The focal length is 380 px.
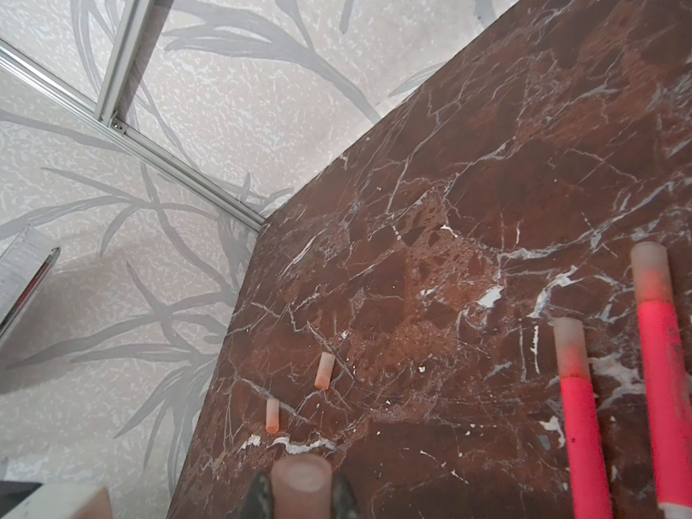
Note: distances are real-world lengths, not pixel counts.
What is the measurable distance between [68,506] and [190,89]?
727mm

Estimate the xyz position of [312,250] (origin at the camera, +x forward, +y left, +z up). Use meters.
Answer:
(0.609, 0.057, 0.012)

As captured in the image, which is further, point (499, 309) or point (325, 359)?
point (325, 359)

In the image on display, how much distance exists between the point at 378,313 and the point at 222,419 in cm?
33.1

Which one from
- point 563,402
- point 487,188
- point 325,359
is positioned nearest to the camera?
point 563,402

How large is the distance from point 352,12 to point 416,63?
11.8cm

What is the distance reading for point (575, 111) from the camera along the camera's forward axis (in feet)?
1.147

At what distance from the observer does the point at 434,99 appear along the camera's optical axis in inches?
21.13

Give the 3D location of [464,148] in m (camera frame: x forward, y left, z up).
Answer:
(0.438, -0.124, 0.111)

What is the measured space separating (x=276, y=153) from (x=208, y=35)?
0.230m

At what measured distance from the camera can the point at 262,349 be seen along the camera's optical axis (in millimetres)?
580

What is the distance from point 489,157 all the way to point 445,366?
202mm

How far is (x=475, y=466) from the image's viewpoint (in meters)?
0.263

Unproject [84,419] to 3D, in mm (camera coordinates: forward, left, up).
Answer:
(578, 439, -252)

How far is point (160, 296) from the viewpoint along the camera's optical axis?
2.396 ft

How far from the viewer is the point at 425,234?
418mm

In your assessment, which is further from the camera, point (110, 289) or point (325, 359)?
point (110, 289)

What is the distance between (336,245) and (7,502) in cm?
47.6

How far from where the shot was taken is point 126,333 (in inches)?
26.19

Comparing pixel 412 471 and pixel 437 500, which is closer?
pixel 437 500

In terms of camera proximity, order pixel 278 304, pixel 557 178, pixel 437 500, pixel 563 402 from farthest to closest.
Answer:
pixel 278 304 → pixel 557 178 → pixel 437 500 → pixel 563 402

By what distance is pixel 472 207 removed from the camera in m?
0.385

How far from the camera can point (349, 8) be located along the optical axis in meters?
0.562
